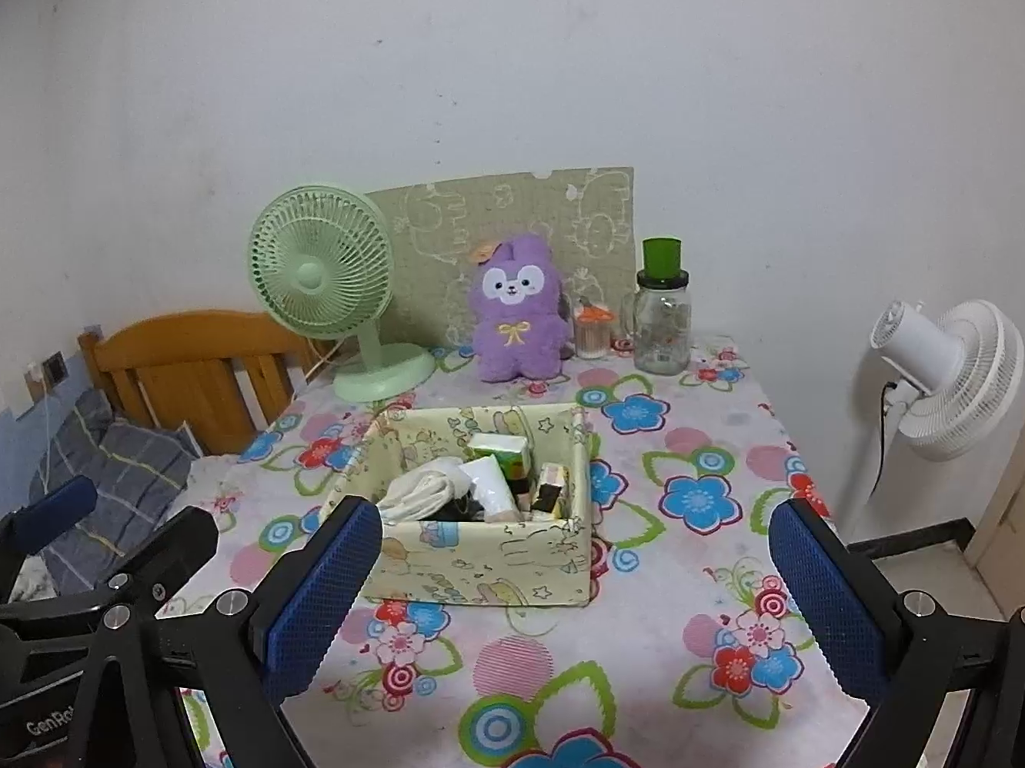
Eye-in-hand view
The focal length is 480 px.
How wide is the purple plush toy at (515, 311), so I know how far to open the claw, in centimetres? Leave out the unit.
Answer: 12.8
Depth estimate for the purple plush toy at (515, 311), please. Report lengths in centimetres. Leave out the unit.
Answer: 66.9
i need the depth for the flowered table at (655, 609)
Report lengths in centimetres. Leave out the unit.
Answer: 33.2
What's the range from the camera to the green desk fan at (323, 286), in centimetres? Leave out the unit.
Answer: 54.0
Determine whether the pale yellow fabric box at (485, 555) or the green lid at (662, 258) is closer to the camera.
Answer: pale yellow fabric box
What's the camera depth reading for the white floor fan at (946, 378), in centimetres? Leave out the unit.
Answer: 59.5
